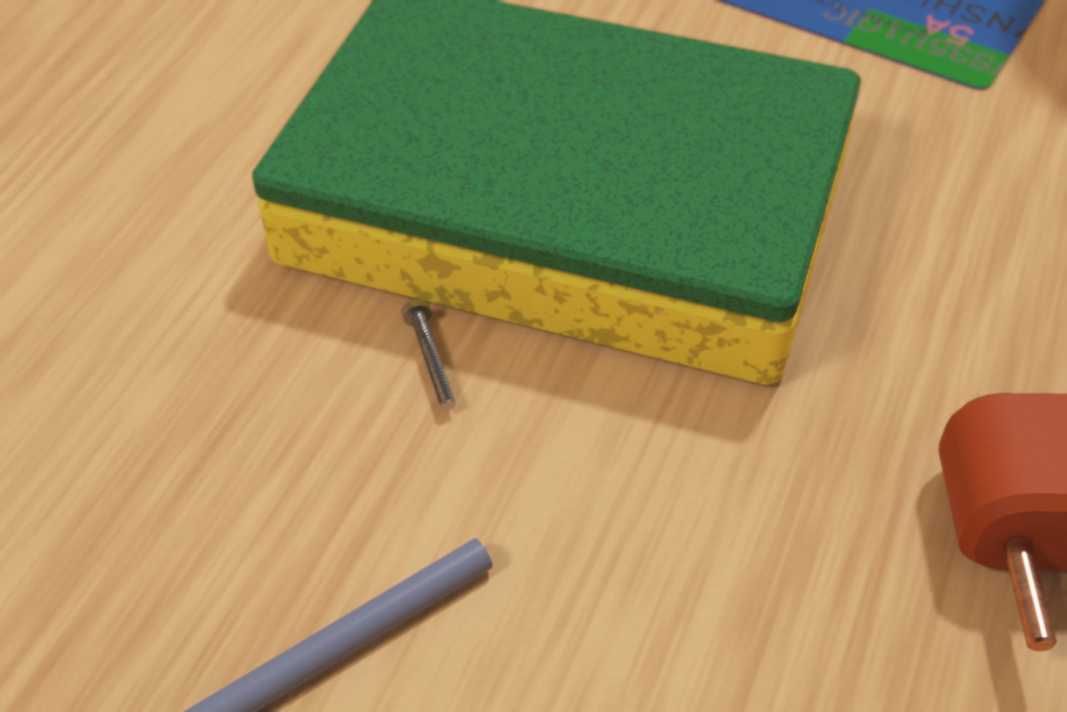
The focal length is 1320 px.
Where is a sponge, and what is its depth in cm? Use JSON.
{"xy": [567, 177], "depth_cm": 24.8}
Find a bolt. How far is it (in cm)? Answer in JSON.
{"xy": [419, 320], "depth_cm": 25.2}
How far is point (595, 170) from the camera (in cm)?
24.9
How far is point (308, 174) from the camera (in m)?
0.249
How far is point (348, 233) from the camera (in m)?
0.251
